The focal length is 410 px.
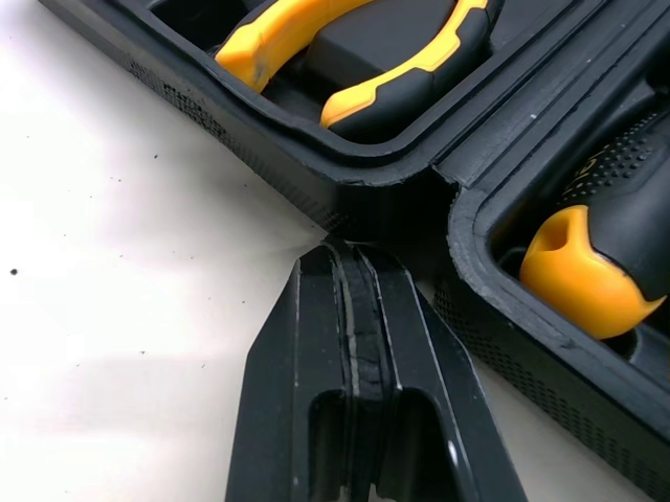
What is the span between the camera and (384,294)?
6.8 cm

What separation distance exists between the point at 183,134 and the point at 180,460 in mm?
85

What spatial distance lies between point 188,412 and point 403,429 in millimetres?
49

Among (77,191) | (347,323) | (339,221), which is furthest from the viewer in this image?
(77,191)

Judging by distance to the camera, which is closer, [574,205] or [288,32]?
[574,205]

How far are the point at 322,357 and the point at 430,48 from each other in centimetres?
7.0

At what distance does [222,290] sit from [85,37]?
0.101 meters

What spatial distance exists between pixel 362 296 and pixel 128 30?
0.084 m

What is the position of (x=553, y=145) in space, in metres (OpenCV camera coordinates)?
(0.040, -0.019, 0.075)

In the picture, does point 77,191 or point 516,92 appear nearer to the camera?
point 516,92

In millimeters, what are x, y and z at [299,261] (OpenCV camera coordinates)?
(-7, 2, 76)

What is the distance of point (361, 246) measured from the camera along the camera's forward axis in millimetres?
80

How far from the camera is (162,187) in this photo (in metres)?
0.111

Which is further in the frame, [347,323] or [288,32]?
[288,32]

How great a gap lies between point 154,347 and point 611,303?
89 mm

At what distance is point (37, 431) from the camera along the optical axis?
8.2 cm

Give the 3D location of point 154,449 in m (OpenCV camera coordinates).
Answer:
(-0.036, 0.040, 0.081)

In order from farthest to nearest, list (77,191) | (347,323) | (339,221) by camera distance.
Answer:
(77,191)
(339,221)
(347,323)

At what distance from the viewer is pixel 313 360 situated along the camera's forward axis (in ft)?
0.186

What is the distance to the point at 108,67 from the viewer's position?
0.131 meters

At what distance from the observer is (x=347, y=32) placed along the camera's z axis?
0.343 ft

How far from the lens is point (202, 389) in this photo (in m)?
0.087

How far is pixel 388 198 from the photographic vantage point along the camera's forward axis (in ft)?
0.240
